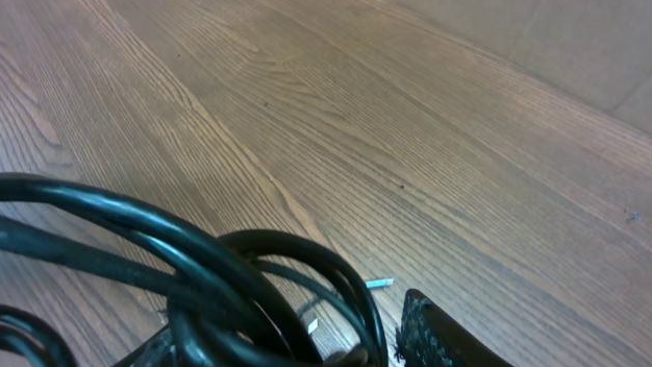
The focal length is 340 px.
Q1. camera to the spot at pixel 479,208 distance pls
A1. 35 centimeters

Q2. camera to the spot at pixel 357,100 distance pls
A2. 44 centimeters

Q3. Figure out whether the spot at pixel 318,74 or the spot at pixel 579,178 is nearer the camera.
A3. The spot at pixel 579,178

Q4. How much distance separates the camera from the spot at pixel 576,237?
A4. 33 centimeters

